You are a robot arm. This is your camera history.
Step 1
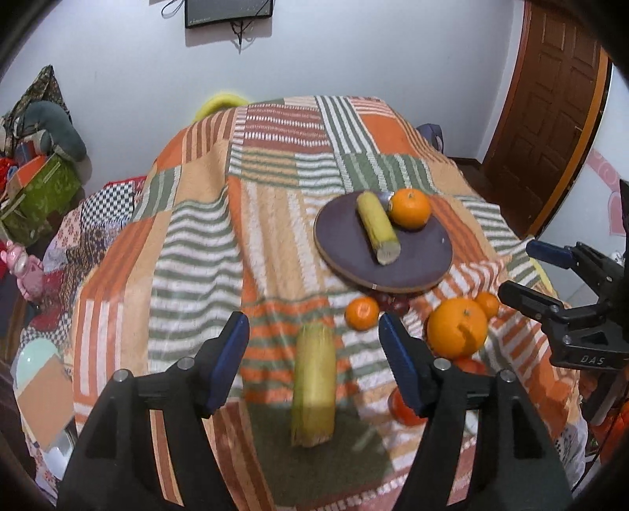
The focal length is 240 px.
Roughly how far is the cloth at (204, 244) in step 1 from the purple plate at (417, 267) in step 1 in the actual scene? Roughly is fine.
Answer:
11 in
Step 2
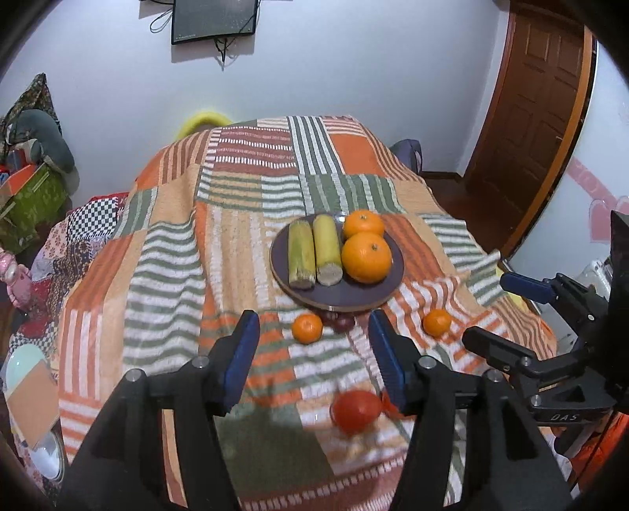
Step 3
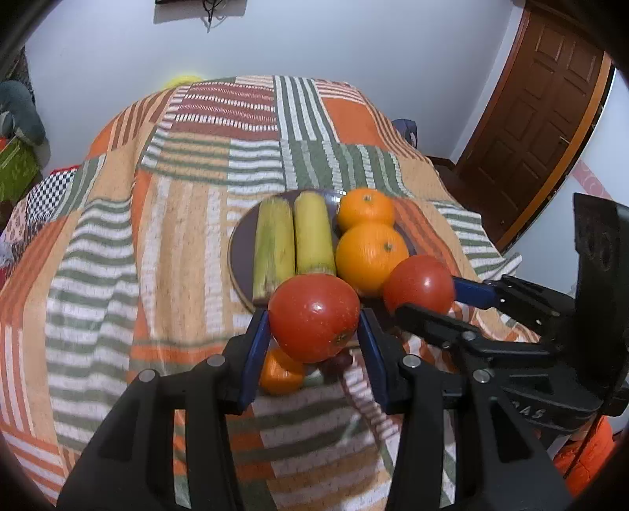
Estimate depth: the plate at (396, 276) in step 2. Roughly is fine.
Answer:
13 in
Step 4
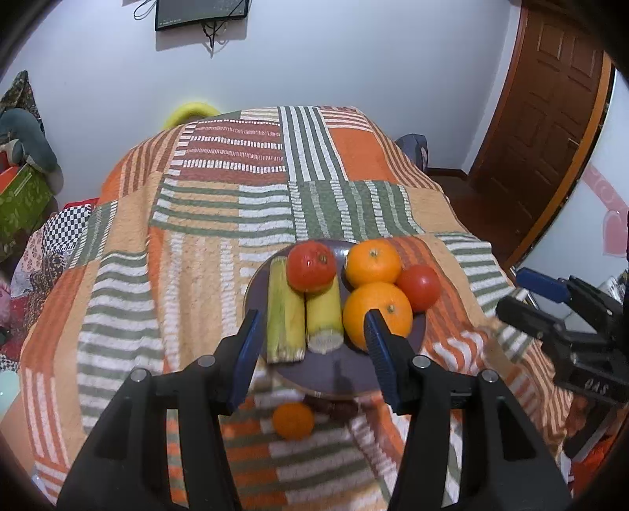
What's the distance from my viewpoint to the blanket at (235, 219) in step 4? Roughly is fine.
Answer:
12 in
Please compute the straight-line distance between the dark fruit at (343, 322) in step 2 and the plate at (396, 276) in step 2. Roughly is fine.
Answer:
4 in
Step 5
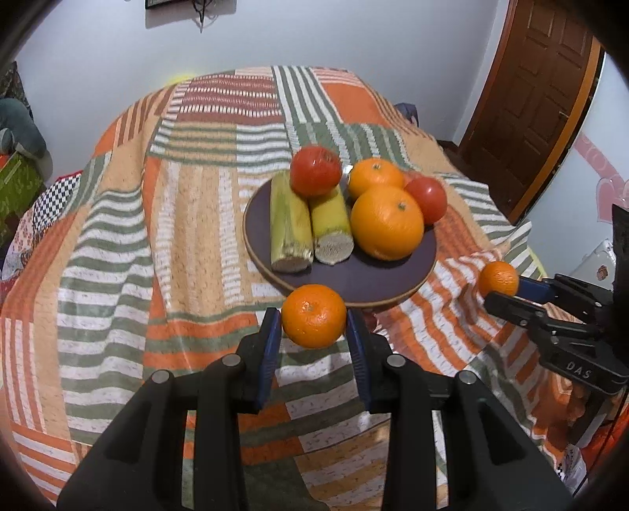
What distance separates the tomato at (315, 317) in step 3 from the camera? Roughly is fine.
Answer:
4 in
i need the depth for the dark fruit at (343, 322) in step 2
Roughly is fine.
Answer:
11 in
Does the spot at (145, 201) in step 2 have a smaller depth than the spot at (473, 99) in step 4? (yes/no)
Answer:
Yes
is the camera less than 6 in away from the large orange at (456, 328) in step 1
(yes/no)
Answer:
No
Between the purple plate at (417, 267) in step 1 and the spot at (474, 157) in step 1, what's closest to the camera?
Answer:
The purple plate at (417, 267) in step 1
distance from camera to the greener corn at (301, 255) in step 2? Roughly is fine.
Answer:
12 in
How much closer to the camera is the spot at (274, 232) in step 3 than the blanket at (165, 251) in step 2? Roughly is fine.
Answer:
4 in
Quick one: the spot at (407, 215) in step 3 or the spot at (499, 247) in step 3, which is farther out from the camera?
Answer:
The spot at (499, 247) in step 3
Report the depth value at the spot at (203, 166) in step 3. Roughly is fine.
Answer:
11 in
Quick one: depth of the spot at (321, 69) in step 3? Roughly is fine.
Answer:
39 in
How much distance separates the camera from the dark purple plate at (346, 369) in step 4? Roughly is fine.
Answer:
8 in
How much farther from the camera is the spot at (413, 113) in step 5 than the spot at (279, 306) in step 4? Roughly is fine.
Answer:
37 in
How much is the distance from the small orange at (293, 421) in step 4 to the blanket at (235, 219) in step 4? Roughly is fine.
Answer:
10 in
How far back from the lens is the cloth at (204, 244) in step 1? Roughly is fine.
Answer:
12 in
